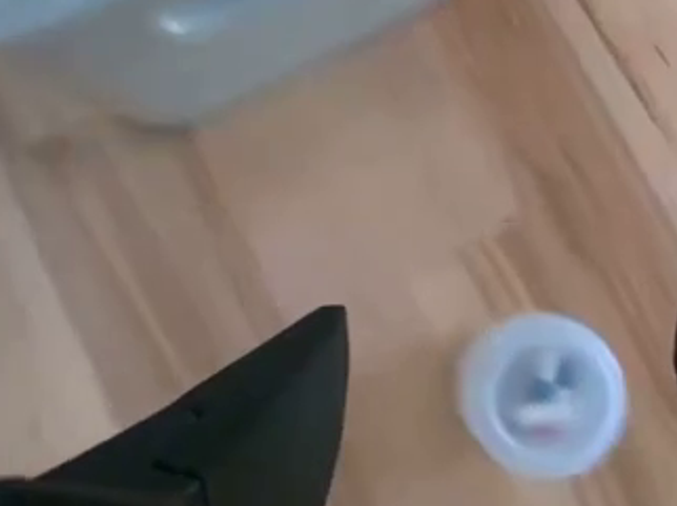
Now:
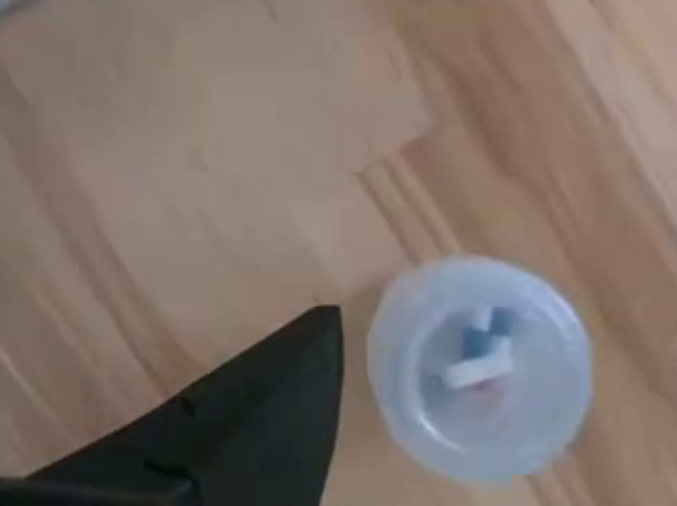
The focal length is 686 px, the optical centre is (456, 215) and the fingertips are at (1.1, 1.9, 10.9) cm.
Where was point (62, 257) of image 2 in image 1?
[230, 299]
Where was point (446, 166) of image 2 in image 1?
[529, 247]
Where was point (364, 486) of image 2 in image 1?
[450, 497]
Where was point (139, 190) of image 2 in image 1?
[292, 252]
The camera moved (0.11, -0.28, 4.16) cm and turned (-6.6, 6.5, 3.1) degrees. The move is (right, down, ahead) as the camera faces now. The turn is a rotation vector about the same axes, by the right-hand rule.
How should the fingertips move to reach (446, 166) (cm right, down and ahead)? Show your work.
Match in image 1: (529, 247)
Lens distortion: small
Without the rotation = (529, 247) rotated by (6.6, -6.5, -3.1) degrees = (450, 166)
Disparity in x = 450 - 446 = 4 px, too small to triangulate
Estimated depth: about 16.2 cm
Right of the camera = (x - centre x) * depth / focal length = (446 - 456) * 16.2 / 686 = -0.2 cm
Down from the camera = (y - centre y) * depth / focal length = (166 - 215) * 16.2 / 686 = -1.2 cm
From the fingertips = (right, down, depth) - fingertips = (-0.2, -1.2, 16.2) - (1.1, 1.9, 10.9) = (-1.3, -3.1, 5.3) cm
If I closed now, would that point be between the fingertips? no
